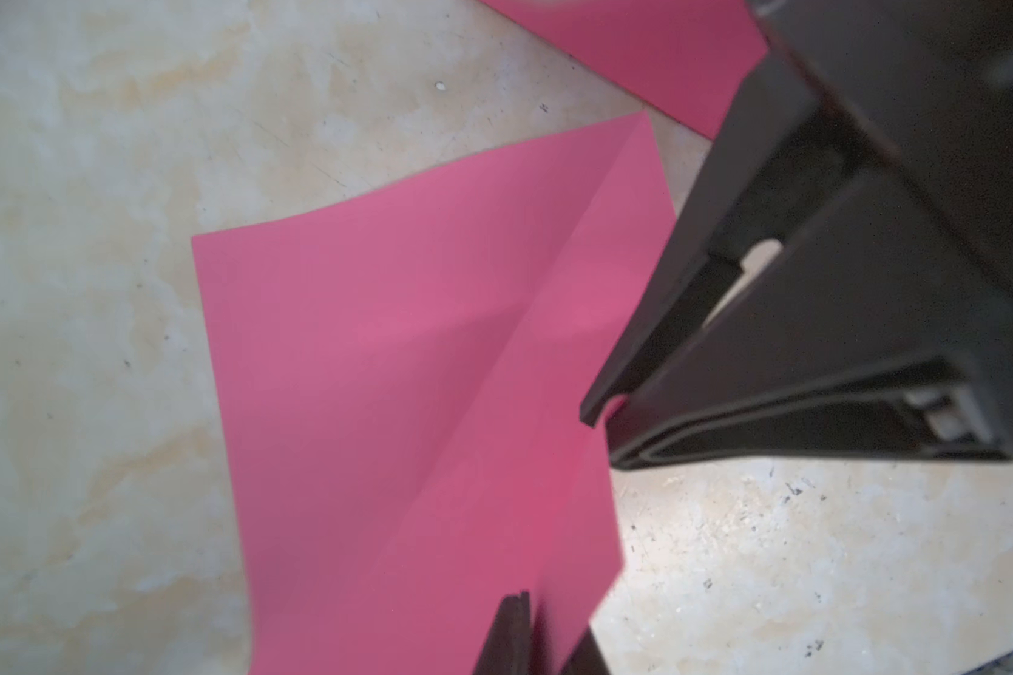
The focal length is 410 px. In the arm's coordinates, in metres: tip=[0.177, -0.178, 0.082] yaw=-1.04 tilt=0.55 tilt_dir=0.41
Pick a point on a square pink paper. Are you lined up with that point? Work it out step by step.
Square pink paper: at (402, 403)
Where the gripper would land: (522, 600)
Gap right in the picture ≈ -0.042 m
Gap up in the picture ≈ 0.043 m
Picture right, in the arm's axes = (cos(yaw), sin(yaw)) = (cos(-1.04), sin(-1.04)) = (0.506, -0.862)
Picture up, in the arm's axes = (-sin(yaw), cos(yaw)) = (0.862, 0.506)
Move = gap right × picture right + gap up × picture up = -0.042 × (0.506, -0.862) + 0.043 × (0.862, 0.506) = (0.016, 0.058) m
Target = tip + move = (0.177, -0.178) + (0.016, 0.058) = (0.193, -0.120) m
Distance to move = √(0.016² + 0.058²) = 0.060 m
Lined up (within 0.02 m)? 0.060 ≥ 0.02, so no
